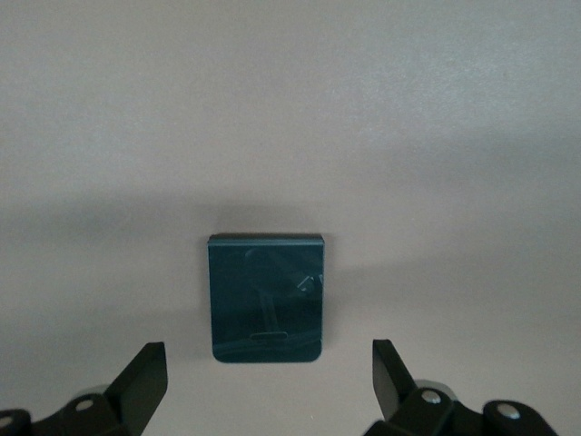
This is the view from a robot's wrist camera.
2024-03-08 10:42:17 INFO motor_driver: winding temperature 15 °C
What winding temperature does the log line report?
The log line reports a winding temperature of 15 °C.
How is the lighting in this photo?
dim, with soft shadows
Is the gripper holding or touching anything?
No, the gripper's fingers are open and not holding anything.
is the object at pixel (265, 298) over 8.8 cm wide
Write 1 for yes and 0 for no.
0
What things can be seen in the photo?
a dark teal squarish object, two black gripper fingers, a pale surface
